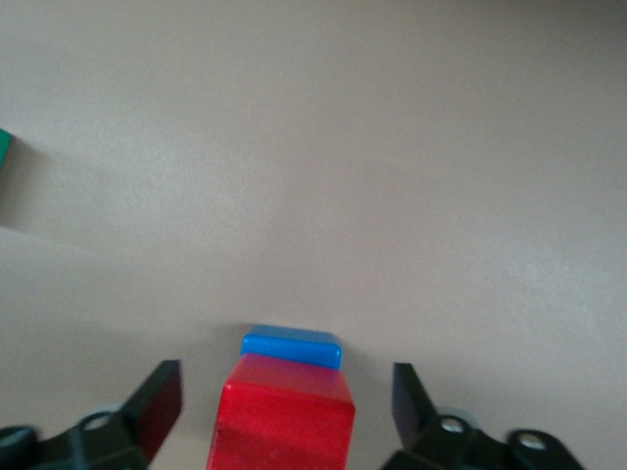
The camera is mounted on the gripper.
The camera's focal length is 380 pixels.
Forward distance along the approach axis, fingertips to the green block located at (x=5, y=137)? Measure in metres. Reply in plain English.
The fingertips would come level with the green block located at (x=5, y=137) after a forward move of 0.083 m.
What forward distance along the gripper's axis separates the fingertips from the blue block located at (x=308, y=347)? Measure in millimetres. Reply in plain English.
The approach-axis offset between the TCP and the blue block located at (x=308, y=347) is 26 mm.
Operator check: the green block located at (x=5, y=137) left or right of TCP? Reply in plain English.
To line up with the green block located at (x=5, y=137), the gripper must shift left.
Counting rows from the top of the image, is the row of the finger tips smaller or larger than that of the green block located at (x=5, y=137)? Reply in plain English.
The row number is larger for the finger tips.
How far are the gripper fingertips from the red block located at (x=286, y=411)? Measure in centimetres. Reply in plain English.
From the fingertips, the distance to the red block located at (x=286, y=411) comes to 2.8 cm.
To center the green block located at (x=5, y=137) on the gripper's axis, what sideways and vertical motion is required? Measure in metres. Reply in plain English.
To line the gripper up with the green block located at (x=5, y=137) in its own frame, it should move 0.180 m left and 0.112 m up.
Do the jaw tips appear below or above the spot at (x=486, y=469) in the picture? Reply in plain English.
In the picture, the jaw tips are above the spot at (x=486, y=469).
